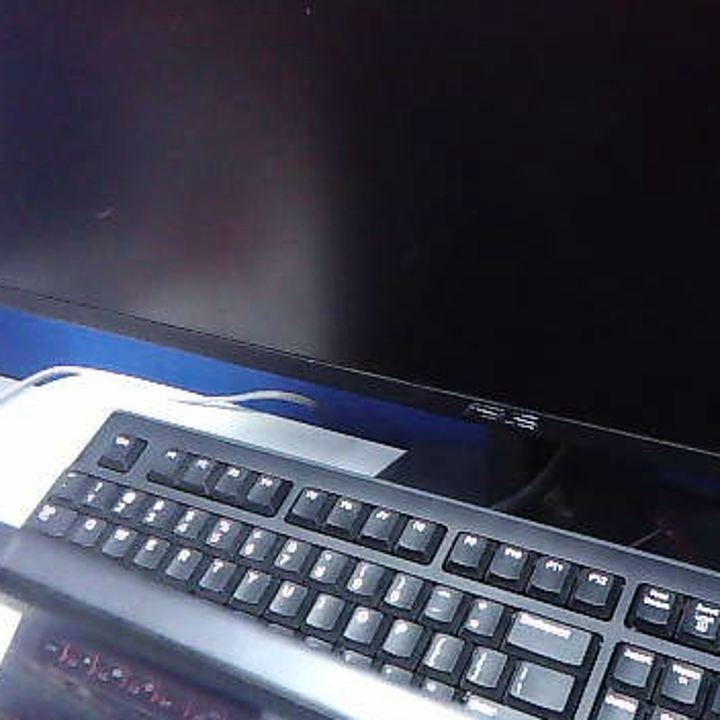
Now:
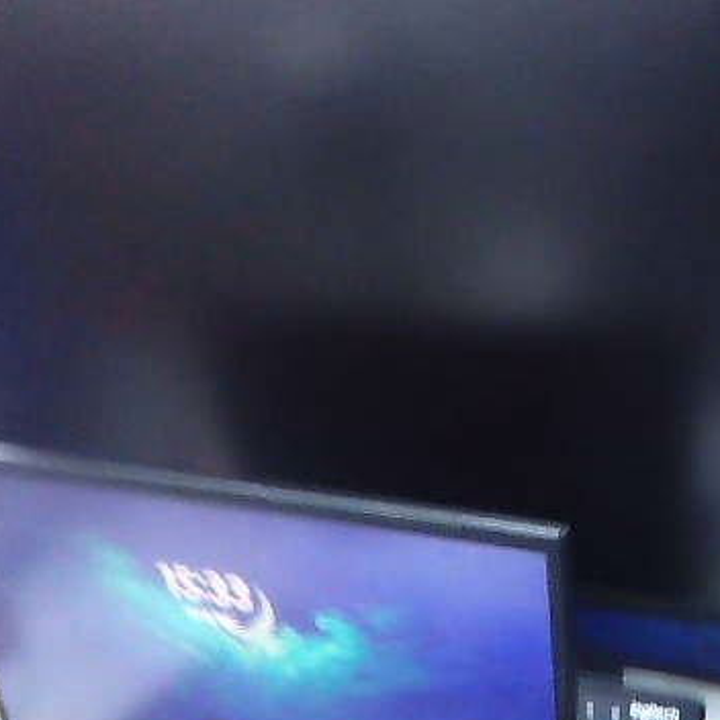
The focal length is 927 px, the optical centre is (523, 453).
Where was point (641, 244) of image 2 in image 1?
out of view
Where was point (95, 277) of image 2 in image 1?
out of view
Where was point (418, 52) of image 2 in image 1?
out of view
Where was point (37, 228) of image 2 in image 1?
out of view
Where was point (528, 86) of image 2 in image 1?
out of view
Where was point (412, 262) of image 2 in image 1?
out of view
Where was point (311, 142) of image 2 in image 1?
out of view
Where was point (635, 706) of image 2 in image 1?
out of view
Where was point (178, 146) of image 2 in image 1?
out of view
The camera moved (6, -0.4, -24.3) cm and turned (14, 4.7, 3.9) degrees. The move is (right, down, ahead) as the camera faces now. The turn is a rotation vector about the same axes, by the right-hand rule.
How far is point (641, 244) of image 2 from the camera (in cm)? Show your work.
Same point in image 1: out of view, so can't triangulate
Estimated depth ~ 42.3 cm
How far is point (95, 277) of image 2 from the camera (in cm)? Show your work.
Same point in image 1: out of view, so can't triangulate
Estimated depth ~ 54.6 cm
